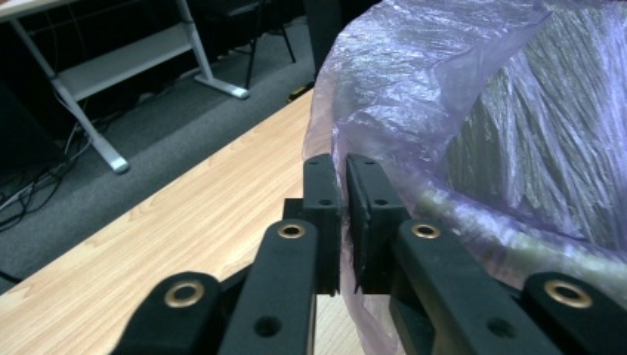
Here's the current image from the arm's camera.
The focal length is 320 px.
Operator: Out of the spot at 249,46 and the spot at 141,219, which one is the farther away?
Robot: The spot at 249,46
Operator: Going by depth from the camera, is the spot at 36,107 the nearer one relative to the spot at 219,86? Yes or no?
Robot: Yes
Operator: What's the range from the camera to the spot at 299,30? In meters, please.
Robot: 2.59 meters
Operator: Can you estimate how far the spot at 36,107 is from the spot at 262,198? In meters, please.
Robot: 1.72 meters
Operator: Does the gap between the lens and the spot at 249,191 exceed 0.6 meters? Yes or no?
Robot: No
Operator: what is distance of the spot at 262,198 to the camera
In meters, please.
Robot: 0.39 meters
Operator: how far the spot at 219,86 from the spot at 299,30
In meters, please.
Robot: 1.00 meters
